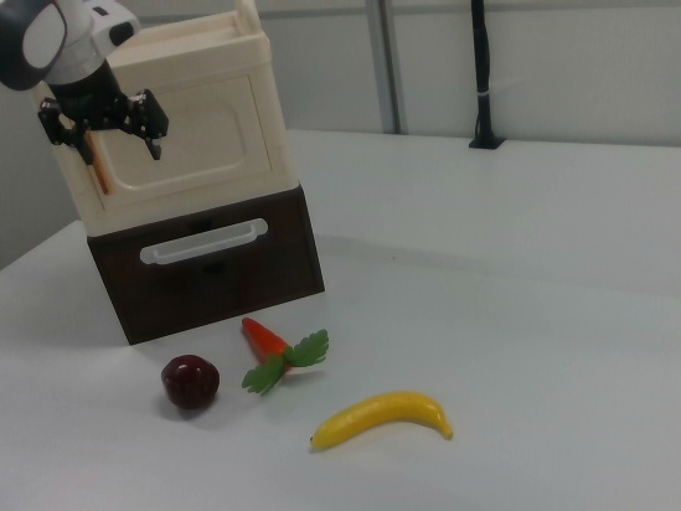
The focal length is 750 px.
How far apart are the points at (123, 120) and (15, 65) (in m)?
0.230
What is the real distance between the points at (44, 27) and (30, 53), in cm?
3.2
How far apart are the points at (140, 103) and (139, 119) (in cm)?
4.9
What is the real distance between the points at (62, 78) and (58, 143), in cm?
15.2
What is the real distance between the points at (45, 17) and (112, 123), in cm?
21.2
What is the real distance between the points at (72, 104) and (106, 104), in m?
0.038
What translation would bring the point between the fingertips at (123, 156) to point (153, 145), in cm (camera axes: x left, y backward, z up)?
-4.9, 2.5, 1.0
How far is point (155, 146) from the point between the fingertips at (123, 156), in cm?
5.7
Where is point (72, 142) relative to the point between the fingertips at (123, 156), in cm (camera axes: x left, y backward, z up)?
5.0, 4.5, 1.1
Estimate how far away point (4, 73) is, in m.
0.737
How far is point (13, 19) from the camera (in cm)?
72.4
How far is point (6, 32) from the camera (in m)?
0.720
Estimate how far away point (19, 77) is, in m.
0.749
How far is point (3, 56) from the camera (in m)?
0.726
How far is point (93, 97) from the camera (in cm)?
90.2
